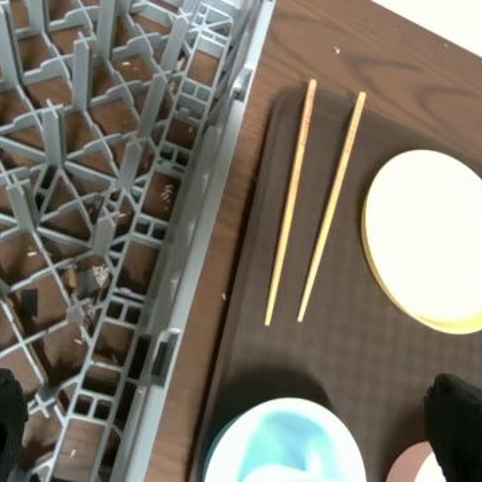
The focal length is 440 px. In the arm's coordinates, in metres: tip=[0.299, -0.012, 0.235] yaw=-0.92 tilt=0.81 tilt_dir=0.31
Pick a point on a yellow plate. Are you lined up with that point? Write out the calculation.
Yellow plate: pixel (439, 245)
Spot straight below the gripper: (109, 379)
Error right in the image ≈ 0.315 m
Error up in the image ≈ 0.132 m
Image right, in the arm's axes = (cos(yaw), sin(yaw)) = (cos(-0.92), sin(-0.92)) = (0.606, -0.796)
Image up, in the arm's axes = (-sin(yaw), cos(yaw)) = (0.796, 0.606)
Move = error right · image right + error up · image up = 0.315 · (0.606, -0.796) + 0.132 · (0.796, 0.606) = (0.296, -0.171) m
Target = tip + move = (0.299, -0.012) + (0.296, -0.171) = (0.595, -0.183) m
Length of the move = √(0.296² + (-0.171)²) = 0.342 m
Lined up (within 0.02 m)? 0.342 ≥ 0.02, so no
